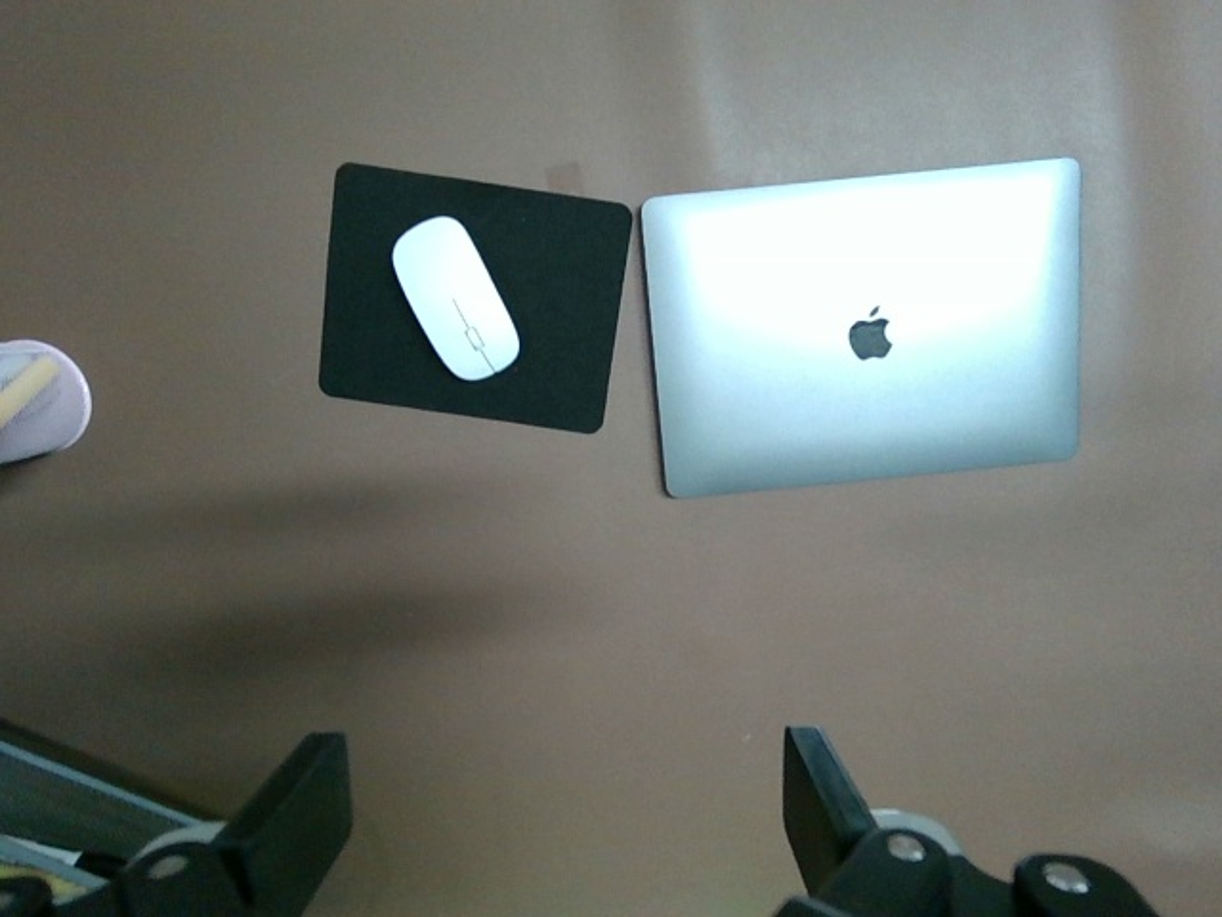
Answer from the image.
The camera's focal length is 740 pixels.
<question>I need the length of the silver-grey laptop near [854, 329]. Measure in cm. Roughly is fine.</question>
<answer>30 cm end to end.</answer>
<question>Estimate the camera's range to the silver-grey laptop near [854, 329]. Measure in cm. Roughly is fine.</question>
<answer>It's about 52 cm away.</answer>
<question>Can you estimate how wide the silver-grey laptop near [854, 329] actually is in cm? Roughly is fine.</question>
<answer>Looks like 21 cm.</answer>
